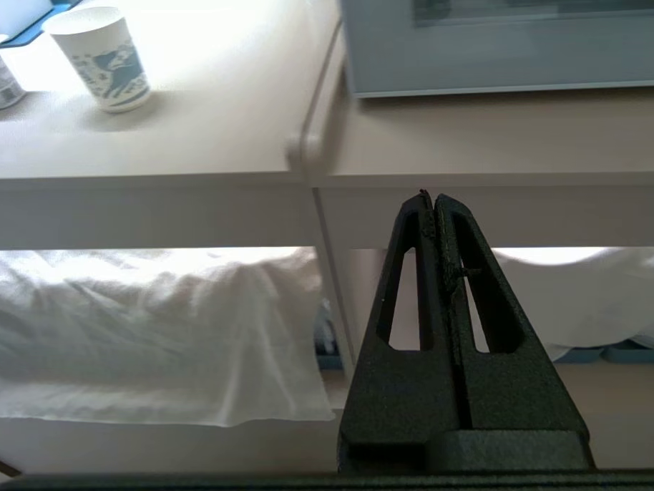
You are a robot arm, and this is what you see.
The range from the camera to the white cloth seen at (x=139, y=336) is thirty inches.
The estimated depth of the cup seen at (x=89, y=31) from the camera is seventeen inches.
